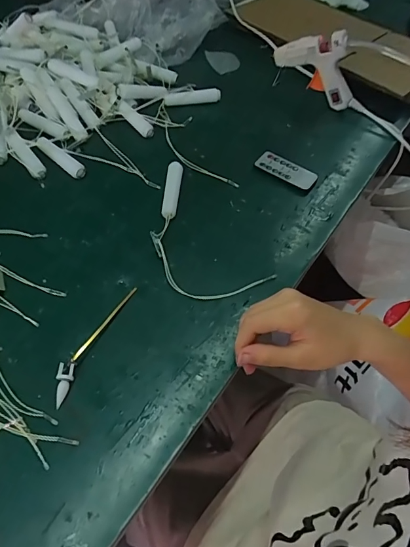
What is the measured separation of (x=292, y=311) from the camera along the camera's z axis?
32.1cm

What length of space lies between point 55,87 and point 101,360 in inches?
16.95

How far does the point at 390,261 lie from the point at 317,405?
340 mm

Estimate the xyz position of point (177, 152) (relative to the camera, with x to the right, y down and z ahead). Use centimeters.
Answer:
(-3.9, -17.3, 56.9)

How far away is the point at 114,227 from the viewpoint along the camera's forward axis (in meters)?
0.48

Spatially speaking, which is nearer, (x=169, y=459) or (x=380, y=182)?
(x=169, y=459)

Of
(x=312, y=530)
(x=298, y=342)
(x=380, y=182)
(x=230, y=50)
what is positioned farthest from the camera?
(x=230, y=50)

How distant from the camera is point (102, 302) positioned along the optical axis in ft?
1.37

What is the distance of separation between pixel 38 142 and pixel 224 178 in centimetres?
25.8

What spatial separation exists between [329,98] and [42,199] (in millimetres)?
489

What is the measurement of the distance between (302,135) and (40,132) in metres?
0.39

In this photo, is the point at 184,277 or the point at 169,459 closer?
the point at 169,459

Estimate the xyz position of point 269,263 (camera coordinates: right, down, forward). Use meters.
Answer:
(0.075, -0.011, 0.462)

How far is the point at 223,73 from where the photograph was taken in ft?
2.45

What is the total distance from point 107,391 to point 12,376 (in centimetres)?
8.8

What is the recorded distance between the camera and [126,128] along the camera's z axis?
59.2 cm

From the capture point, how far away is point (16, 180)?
51.1 cm

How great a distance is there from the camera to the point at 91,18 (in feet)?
2.35

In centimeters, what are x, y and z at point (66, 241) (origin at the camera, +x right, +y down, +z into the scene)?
(-16.3, -3.8, 46.6)

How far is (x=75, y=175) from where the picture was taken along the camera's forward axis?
0.52 metres

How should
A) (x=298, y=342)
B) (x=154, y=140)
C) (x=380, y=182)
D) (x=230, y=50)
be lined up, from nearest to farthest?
(x=298, y=342) → (x=154, y=140) → (x=380, y=182) → (x=230, y=50)

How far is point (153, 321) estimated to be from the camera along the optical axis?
16.04 inches

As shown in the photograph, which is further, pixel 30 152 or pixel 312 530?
pixel 30 152
